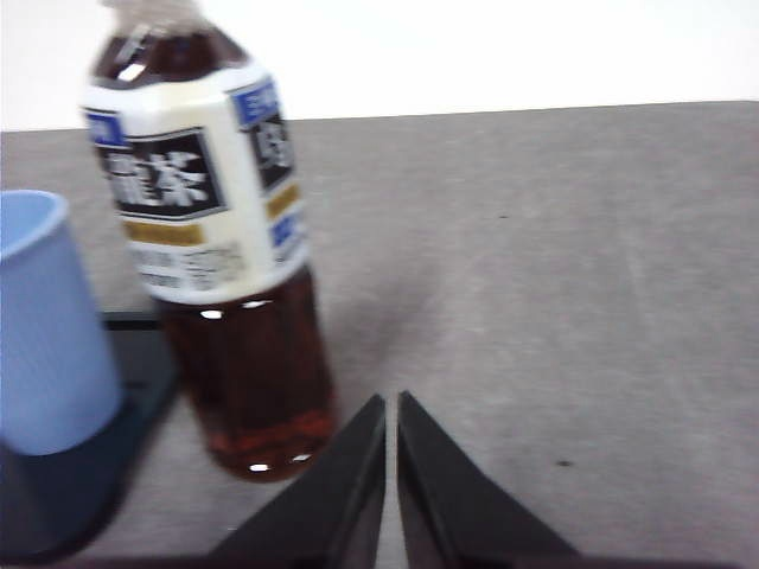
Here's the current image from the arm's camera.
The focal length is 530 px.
Straight-line distance, gripper fingertips to the dark bottle located at 219,224? A rough figure will do.
Answer:
10 cm
Align with the blue cup located at 44,326: left or right?
Answer:
left
how far do the fingers have to go forward to get to the blue cup located at 44,326
A rough figure will do.
Answer:
10 cm
